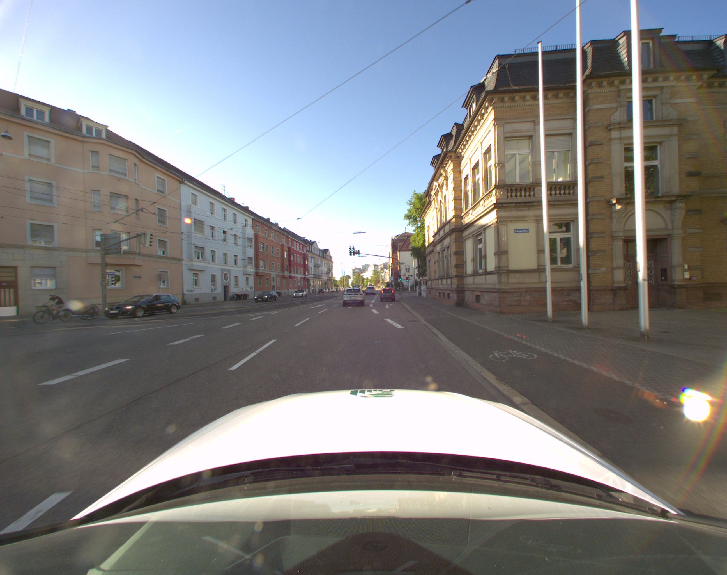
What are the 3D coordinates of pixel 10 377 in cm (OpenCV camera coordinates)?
(-627, 158, 476)

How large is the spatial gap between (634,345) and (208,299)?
4169 centimetres

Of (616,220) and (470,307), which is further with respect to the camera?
(470,307)

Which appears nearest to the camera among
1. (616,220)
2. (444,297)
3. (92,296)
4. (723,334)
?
(723,334)

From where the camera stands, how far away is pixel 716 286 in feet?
39.7

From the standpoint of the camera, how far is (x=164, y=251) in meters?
30.2

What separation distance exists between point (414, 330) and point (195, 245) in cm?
3451

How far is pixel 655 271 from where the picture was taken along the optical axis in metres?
12.2

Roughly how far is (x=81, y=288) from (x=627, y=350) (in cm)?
3462

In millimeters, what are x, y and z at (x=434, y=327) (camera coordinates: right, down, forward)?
(2330, 1448, 9576)

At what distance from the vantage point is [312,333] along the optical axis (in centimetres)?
896

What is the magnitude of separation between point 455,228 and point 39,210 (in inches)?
1260

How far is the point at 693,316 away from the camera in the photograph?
9238mm

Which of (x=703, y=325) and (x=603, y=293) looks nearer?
(x=703, y=325)

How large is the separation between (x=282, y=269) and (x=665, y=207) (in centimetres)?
6235

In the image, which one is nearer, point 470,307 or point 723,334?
point 723,334

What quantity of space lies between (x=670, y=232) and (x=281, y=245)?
63.0 meters

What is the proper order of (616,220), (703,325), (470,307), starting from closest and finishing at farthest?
(703,325) < (616,220) < (470,307)

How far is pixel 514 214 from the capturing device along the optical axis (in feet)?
41.3

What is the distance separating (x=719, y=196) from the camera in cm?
1201

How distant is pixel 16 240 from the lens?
67.6 feet

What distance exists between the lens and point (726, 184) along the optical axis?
12081 mm

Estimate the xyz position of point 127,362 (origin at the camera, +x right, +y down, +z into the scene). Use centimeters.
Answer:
(-499, 157, 564)
